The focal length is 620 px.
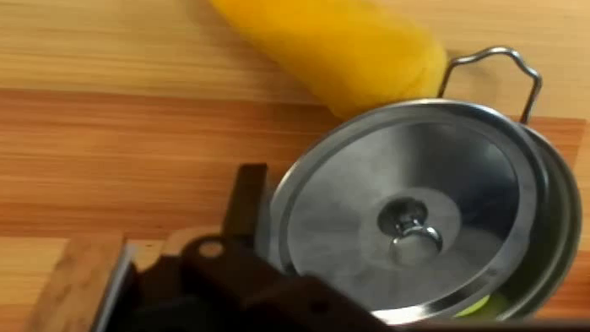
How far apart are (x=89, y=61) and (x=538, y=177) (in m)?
0.16

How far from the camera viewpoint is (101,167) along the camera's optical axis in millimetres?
241

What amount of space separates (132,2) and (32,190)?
8.3cm

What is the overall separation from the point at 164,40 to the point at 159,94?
0.02m

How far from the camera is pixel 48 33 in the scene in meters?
0.22

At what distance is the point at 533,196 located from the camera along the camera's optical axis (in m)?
0.19

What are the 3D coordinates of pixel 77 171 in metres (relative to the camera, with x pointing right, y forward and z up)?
(-0.082, 0.241, -0.002)

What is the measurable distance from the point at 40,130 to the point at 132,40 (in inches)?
1.94

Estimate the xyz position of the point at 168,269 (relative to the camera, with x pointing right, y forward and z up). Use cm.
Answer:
(-2.3, 11.7, -1.9)

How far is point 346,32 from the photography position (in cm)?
17.3

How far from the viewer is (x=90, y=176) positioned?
0.24 m

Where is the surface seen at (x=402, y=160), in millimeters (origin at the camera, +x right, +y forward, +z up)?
(33, 191, 2)

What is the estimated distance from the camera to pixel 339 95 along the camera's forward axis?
0.18 metres

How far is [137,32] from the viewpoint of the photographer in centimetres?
22.0

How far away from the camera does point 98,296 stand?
99mm

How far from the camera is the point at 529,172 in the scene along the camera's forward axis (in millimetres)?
189

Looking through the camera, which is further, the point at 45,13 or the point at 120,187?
the point at 120,187

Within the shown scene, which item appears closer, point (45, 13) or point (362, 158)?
point (362, 158)

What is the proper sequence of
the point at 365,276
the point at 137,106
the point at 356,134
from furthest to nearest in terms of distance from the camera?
the point at 137,106 → the point at 365,276 → the point at 356,134

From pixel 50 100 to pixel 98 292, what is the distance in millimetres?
148

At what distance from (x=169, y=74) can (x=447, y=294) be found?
0.12 m

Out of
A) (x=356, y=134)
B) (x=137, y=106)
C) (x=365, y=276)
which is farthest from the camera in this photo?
(x=137, y=106)

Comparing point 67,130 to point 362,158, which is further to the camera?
point 67,130
